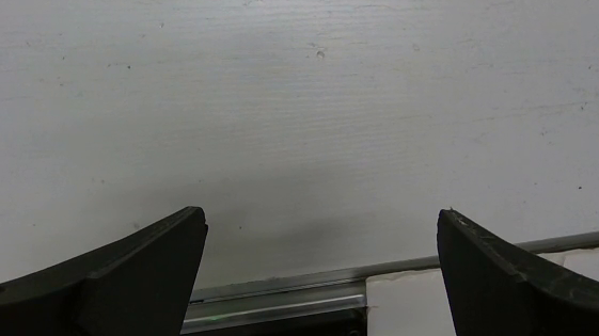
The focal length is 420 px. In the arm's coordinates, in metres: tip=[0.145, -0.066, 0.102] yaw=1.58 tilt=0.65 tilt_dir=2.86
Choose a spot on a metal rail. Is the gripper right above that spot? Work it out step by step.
Metal rail: pixel (279, 296)
Where the gripper would land: (292, 158)
Error right in the picture ≈ -0.010 m
Error up in the picture ≈ -0.091 m
Picture right, in the arm's axes = (cos(yaw), sin(yaw)) = (cos(1.58), sin(1.58)) = (-0.009, 1.000)
Picture up, in the arm's axes = (-sin(yaw), cos(yaw)) = (-1.000, -0.009)
Move = error right · picture right + error up · picture up = -0.010 · (-0.009, 1.000) + (-0.091) · (-1.000, -0.009) = (0.091, -0.009) m
New position = tip + move = (0.145, -0.066) + (0.091, -0.009) = (0.236, -0.075) m
Distance to move = √(0.091² + (-0.009)²) = 0.091 m
Lined up (within 0.02 m)? 0.091 ≥ 0.02, so no
